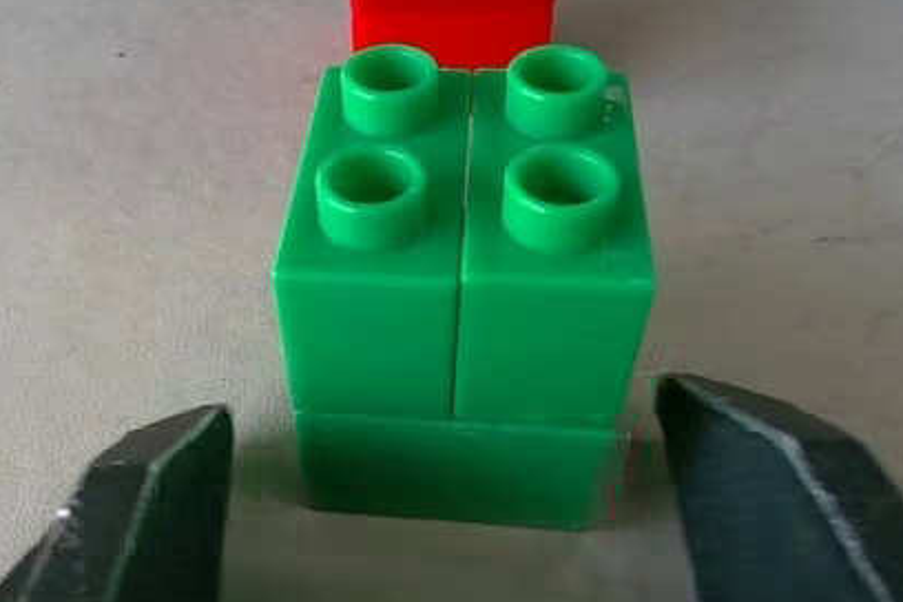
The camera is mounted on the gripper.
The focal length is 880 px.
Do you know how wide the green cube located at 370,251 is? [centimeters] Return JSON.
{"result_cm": 1.7}
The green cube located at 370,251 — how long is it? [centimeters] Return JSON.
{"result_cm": 4.0}
